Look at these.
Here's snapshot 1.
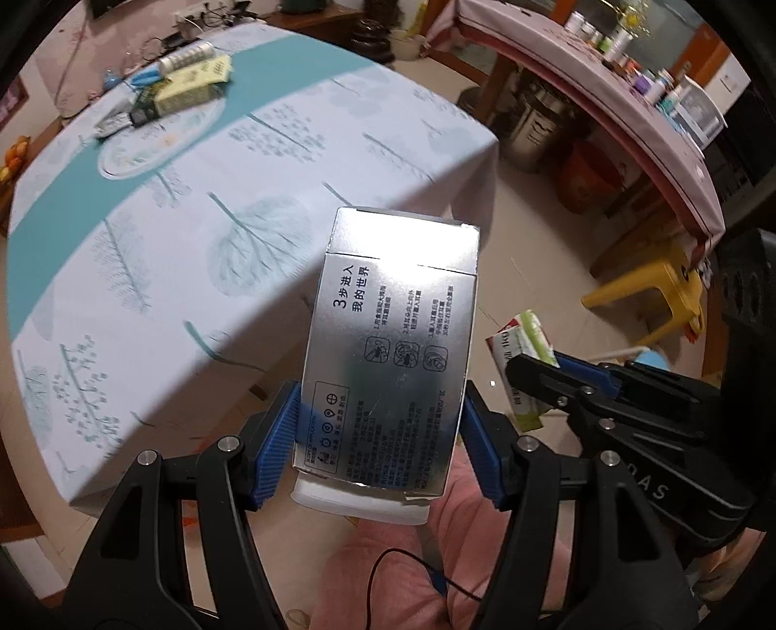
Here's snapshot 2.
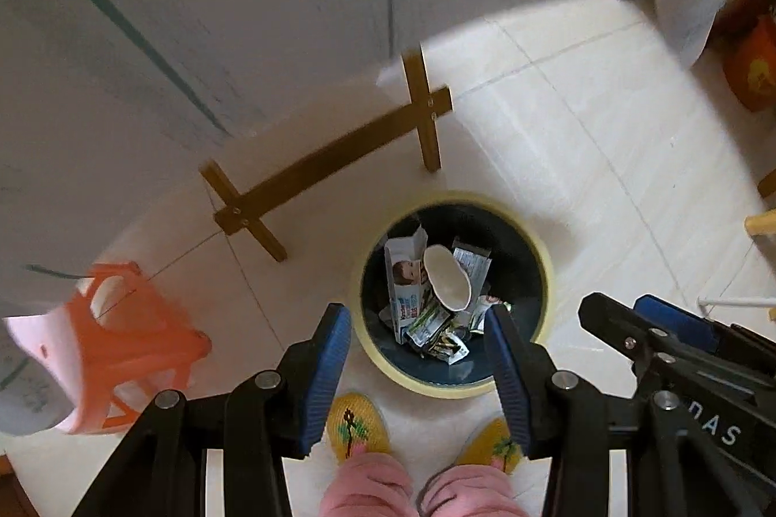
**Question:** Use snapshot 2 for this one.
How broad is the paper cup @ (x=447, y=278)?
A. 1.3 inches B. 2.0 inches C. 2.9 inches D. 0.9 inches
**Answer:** B. 2.0 inches

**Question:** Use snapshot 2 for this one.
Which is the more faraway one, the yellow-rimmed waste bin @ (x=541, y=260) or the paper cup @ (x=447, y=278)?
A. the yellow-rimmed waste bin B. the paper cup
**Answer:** B. the paper cup

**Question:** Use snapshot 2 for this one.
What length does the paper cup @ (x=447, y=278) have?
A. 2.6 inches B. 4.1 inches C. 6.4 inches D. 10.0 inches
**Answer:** B. 4.1 inches

